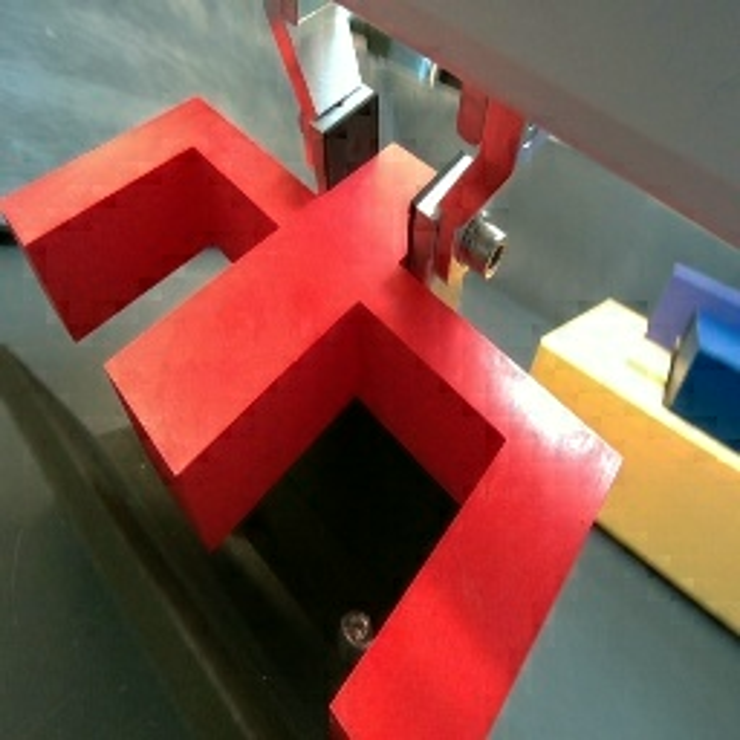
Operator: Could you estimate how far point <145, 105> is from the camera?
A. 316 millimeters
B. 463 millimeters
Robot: A. 316 millimeters
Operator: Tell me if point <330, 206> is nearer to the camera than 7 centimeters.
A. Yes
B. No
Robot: B. No
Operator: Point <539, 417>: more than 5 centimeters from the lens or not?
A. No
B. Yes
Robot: B. Yes
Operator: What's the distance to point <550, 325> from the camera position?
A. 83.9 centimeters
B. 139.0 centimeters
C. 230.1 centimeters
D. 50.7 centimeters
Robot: D. 50.7 centimeters
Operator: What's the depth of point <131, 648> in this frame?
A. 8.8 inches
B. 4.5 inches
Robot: B. 4.5 inches
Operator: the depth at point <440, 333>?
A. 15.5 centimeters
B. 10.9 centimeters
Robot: B. 10.9 centimeters
